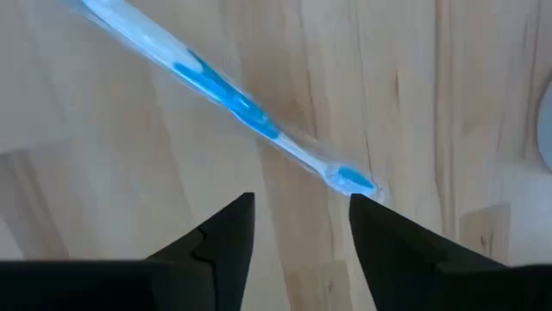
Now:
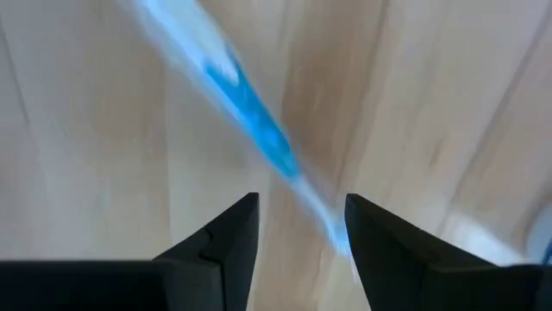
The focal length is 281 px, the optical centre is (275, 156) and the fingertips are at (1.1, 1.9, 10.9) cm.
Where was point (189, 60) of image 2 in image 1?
[164, 66]
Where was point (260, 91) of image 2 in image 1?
[220, 68]
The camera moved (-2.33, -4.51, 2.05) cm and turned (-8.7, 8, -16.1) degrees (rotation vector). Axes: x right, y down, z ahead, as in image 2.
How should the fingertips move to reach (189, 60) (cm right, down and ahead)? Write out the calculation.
Match in image 1: (164, 66)
Lens distortion: small
With the camera's turn undone = (164, 66) rotated by (8.7, -8, 16.1) degrees = (147, -29)
Disparity in y = -29 − 60 = -89 px
Pixels from centre = -29 − 156 = -185 px
Depth = (focal length × move down − pixels from centre × move ahead) / disparity = (281 × (-4.51) − (-185) × 2.05) / (-89) = (-1267.31 − (-379.25)) / (-89) = -888.06 / (-89) = 10.0 cm
Right of the camera = (x − centre x) × depth / focal length = (189 − 275) × 10.0 / 281 = -3.1 cm
Down from the camera = (y − centre y) × depth / focal length = (60 − 156) × 10.0 / 281 = -3.4 cm
From the fingertips = (right, down, depth) − fingertips = (-3.1, -3.4, 10.0) − (1.1, 1.9, 10.9) = (-4.2, -5.3, -0.9) cm
Would closing now pinch that exact spot? no
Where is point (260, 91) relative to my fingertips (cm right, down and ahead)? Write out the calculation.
Match in image 1: (220, 68)
Lens distortion: small
With the camera's turn undone = (220, 68) rotated by (8.7, -8, 16.1) degrees = (209, -4)
Disparity in y = -4 − 91 = -95 px
Pixels from centre = -4 − 156 = -160 px
Depth = (focal length × move down − pixels from centre × move ahead) / disparity = (281 × (-4.51) − (-160) × 2.05) / (-95) = (-1267.31 − (-328)) / (-95) = -939.31 / (-95) = 9.9 cm
Right of the camera = (x − centre x) × depth / focal length = (260 − 275) × 9.9 / 281 = -0.5 cm
Down from the camera = (y − centre y) × depth / focal length = (91 − 156) × 9.9 / 281 = -2.3 cm
From the fingertips = (right, down, depth) − fingertips = (-0.5, -2.3, 9.9) − (1.1, 1.9, 10.9) = (-1.6, -4.2, -1.0) cm
Would closing now pinch that exact spot? no
